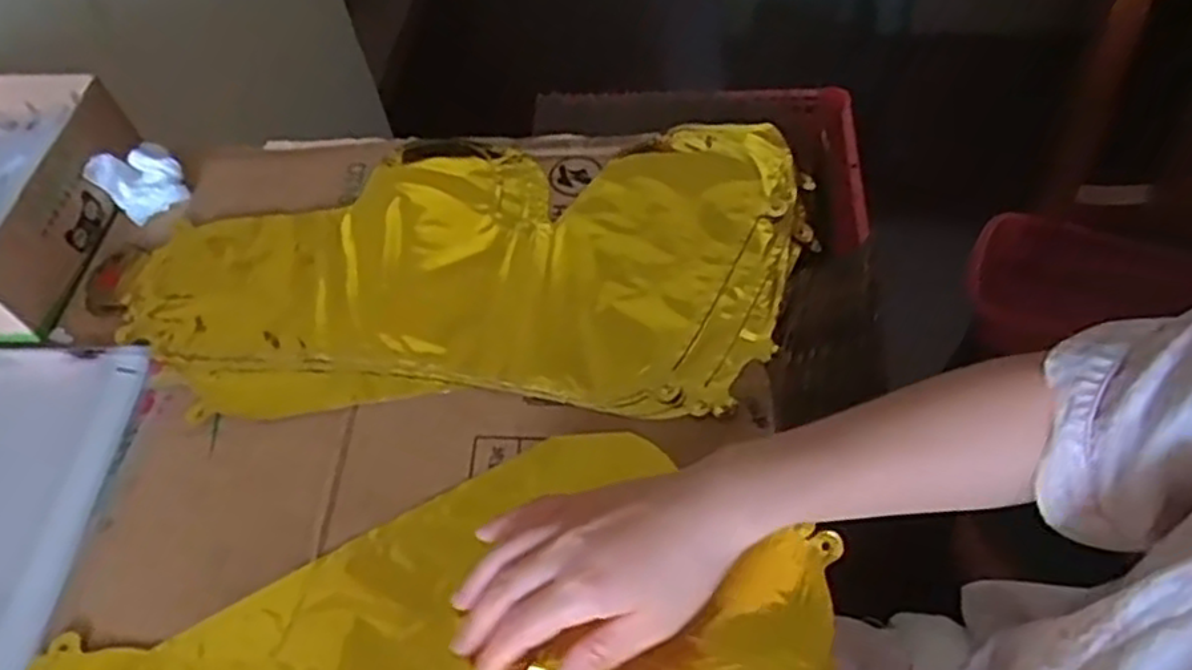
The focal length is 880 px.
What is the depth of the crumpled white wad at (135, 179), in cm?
61.4
